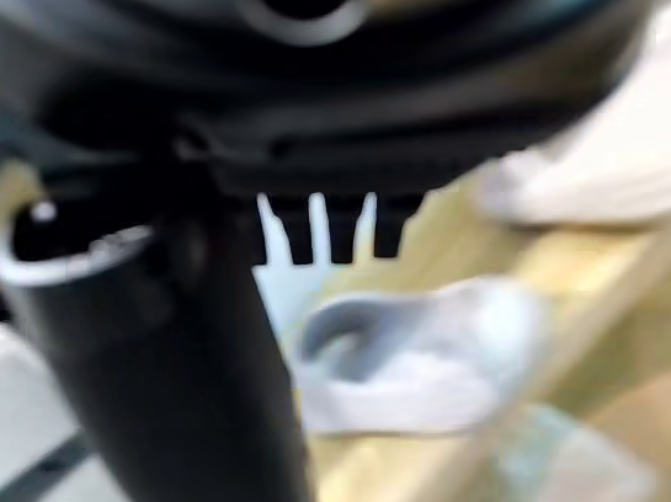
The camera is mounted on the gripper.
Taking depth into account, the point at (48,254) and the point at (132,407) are 3.1 cm apart.
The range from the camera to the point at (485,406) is 17.1 cm.
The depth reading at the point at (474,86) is 4.8 cm.
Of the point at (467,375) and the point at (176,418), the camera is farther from the point at (467,375).
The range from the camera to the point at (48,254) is 6.4 cm.
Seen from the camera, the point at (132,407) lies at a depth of 6.9 cm.
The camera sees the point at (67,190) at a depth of 6.2 cm.
